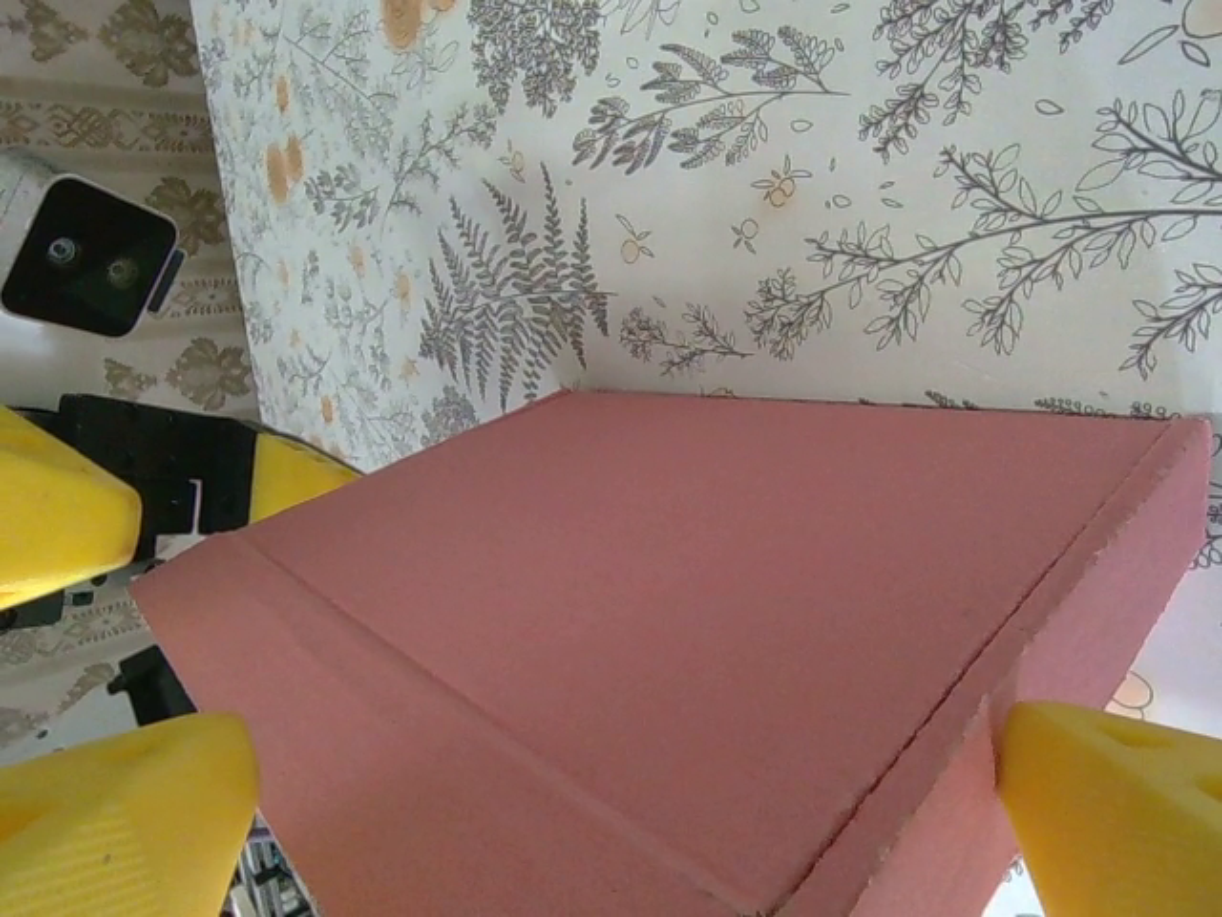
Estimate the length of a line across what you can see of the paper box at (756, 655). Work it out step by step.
True span ≈ 17.9 cm
Edge pixels: (168, 655), (1133, 655)
Apparent span = 1133 − 168 = 965 px
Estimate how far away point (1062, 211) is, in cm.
15.2
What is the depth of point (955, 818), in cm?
8.5
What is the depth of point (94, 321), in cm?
22.0
